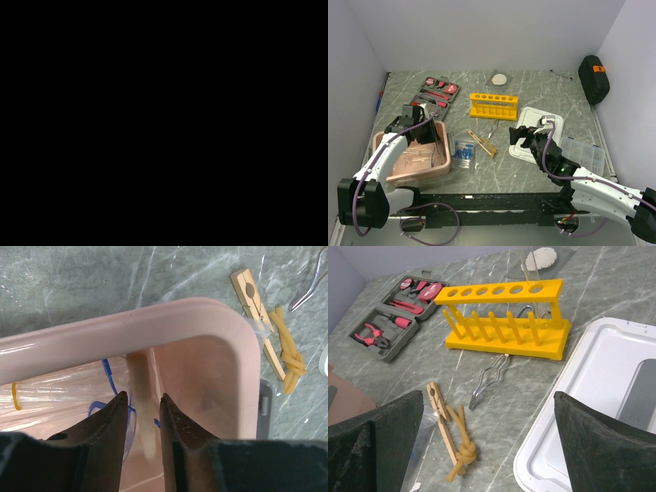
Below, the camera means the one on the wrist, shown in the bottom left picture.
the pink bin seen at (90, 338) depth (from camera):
6.7 centimetres
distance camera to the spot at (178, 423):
9.3 centimetres
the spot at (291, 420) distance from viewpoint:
38.1 centimetres
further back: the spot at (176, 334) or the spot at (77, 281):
the spot at (77, 281)
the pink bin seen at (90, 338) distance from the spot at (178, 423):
5.0 centimetres
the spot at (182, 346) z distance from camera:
14.1 centimetres
